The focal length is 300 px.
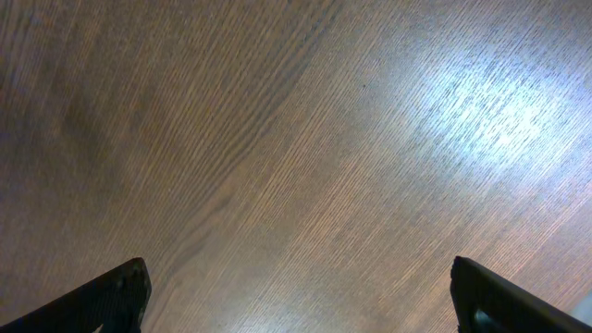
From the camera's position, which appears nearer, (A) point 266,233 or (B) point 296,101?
(B) point 296,101

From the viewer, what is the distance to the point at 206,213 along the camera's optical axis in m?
0.251

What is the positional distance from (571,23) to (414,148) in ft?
0.465

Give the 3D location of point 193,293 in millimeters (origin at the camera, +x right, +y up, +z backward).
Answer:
(-93, -119, -278)

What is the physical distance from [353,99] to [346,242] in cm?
12.7

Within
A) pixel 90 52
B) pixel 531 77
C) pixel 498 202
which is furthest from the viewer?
pixel 498 202

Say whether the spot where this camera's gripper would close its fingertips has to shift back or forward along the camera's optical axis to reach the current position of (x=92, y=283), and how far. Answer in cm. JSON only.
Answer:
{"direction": "back", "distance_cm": 2.0}

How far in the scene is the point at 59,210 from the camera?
0.242 meters

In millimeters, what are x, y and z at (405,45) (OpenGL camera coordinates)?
(82, 87, -218)

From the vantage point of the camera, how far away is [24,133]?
0.220m

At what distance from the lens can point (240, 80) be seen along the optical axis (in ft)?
0.717

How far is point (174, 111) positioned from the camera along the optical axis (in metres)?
0.222

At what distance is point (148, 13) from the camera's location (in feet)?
0.656

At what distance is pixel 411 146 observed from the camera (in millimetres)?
244

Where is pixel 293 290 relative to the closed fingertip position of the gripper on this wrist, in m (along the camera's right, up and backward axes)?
(0.001, -0.084, -0.190)

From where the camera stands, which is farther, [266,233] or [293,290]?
[293,290]

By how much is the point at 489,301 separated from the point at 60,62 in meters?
0.270

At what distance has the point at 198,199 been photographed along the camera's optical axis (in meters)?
0.247

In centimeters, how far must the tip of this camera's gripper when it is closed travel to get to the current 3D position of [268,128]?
15.2

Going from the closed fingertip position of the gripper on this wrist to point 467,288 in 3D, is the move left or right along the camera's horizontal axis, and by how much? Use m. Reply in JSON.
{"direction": "right", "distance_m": 0.051}

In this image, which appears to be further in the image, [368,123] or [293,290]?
[293,290]

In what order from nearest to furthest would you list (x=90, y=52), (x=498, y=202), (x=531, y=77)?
1. (x=90, y=52)
2. (x=531, y=77)
3. (x=498, y=202)

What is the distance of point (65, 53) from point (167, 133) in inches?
3.33

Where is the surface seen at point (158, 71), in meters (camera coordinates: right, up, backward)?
(-0.096, 0.067, -0.212)

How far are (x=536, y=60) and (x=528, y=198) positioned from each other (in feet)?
0.394

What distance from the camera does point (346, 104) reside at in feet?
0.752
